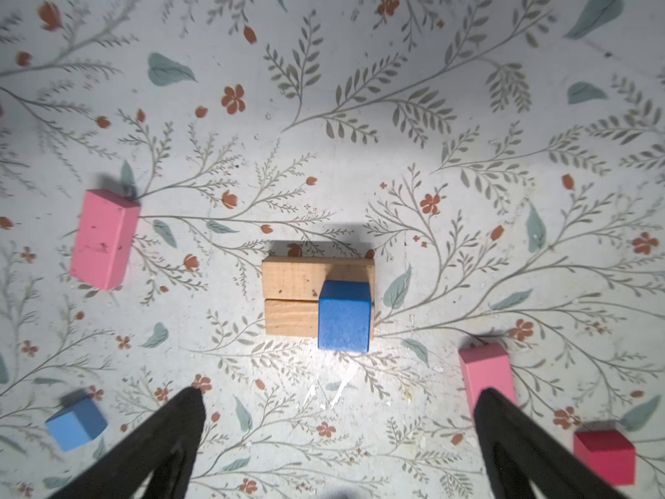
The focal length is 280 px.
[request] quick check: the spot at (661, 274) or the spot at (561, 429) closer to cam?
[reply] Pretty sure it's the spot at (661, 274).
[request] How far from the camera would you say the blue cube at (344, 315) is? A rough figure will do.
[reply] The depth is 157 millimeters.
